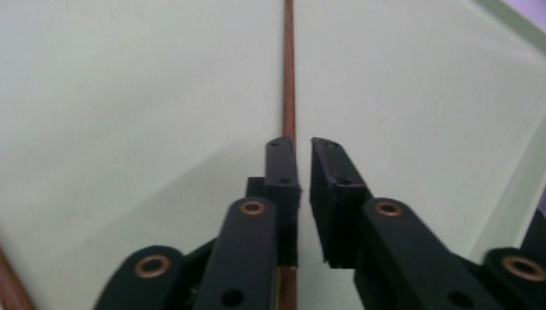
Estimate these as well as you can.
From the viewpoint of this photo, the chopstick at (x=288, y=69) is 16.1 cm away.
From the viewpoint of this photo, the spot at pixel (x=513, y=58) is 22.3 cm away.
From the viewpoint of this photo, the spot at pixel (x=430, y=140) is 16.4 cm away.
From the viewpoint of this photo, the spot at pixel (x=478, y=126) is 18.0 cm away.
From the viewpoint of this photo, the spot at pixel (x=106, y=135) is 12.0 cm away.
